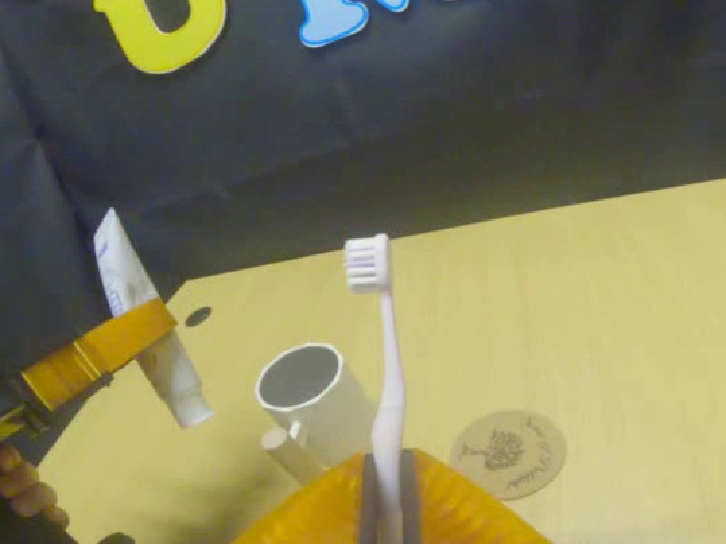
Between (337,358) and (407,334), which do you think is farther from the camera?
(407,334)

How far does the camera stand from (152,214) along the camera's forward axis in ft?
2.841

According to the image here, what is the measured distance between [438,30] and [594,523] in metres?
0.606

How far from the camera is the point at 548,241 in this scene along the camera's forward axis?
1.718 feet

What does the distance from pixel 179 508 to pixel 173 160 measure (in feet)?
2.261

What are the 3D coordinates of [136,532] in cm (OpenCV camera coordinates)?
(-23.8, 30.1, 32.3)

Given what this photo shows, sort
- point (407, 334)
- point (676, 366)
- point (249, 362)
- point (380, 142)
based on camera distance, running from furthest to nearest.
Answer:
point (380, 142) → point (249, 362) → point (407, 334) → point (676, 366)

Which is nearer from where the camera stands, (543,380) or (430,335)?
(543,380)

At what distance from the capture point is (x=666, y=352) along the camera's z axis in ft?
0.988

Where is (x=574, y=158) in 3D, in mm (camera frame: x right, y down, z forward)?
(287, -178, 524)

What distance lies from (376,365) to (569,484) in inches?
9.63

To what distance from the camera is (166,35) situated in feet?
2.014

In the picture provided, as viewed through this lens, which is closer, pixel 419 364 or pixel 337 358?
pixel 337 358

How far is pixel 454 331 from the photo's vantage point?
44.4cm

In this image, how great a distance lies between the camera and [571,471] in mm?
249

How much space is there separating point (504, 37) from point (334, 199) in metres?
0.390

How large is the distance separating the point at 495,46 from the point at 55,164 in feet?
3.491

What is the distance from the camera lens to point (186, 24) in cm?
59.2

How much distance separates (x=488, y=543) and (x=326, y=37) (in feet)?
2.138

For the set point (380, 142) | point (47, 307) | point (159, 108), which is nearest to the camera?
point (380, 142)

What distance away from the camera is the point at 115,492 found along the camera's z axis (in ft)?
1.264

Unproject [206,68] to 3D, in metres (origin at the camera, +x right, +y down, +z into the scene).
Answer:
(-0.271, -0.394, 0.633)

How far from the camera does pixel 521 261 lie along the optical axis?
0.506 metres
